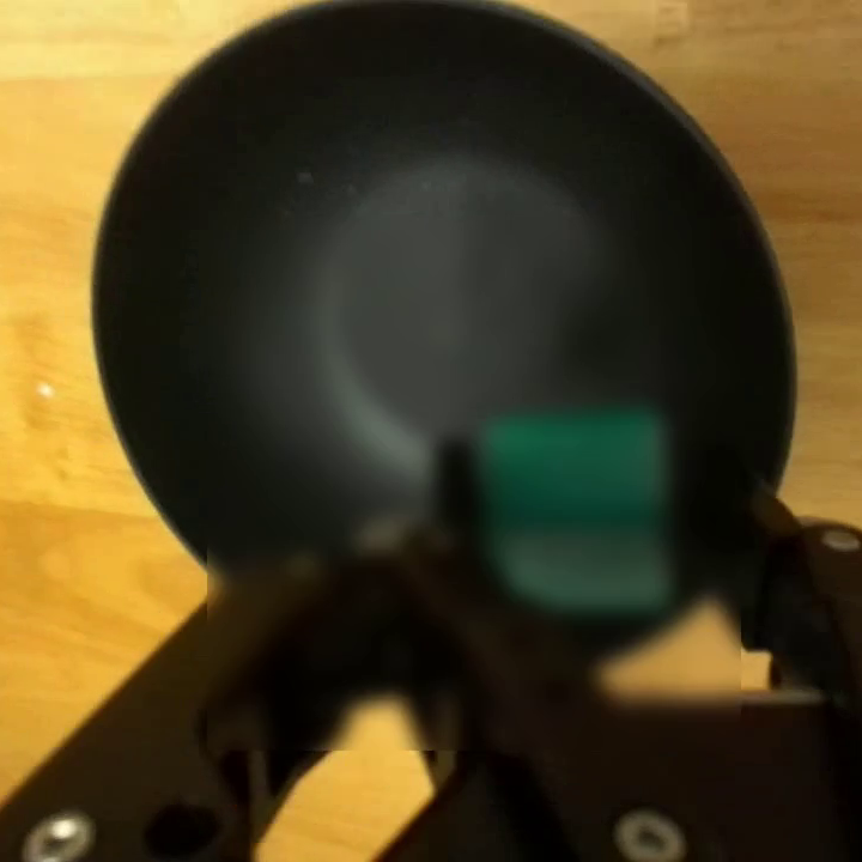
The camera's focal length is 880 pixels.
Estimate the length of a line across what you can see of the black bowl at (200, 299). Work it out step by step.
True size ≈ 16.1 cm
Opposite edges: (93, 314), (750, 210)
Apparent size = √((750 − 93)² + (314 − 210)²) = 665 px
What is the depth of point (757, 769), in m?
0.086
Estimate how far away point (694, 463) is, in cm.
22.8
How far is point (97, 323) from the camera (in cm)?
22.9
